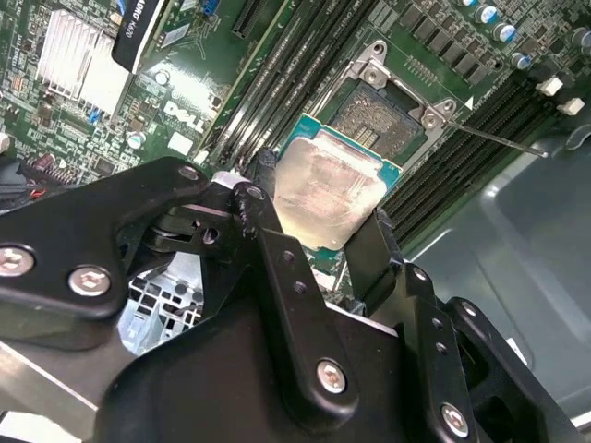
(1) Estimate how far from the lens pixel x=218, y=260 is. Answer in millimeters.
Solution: 109 millimeters
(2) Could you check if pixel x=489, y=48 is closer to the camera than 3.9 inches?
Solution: no
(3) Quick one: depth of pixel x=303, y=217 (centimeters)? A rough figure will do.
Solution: 15 centimeters
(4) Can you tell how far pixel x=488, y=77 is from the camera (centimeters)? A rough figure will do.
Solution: 21 centimeters
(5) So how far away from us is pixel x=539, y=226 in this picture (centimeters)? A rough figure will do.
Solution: 21 centimeters
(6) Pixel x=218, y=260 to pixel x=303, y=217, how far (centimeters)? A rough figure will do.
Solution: 5 centimeters
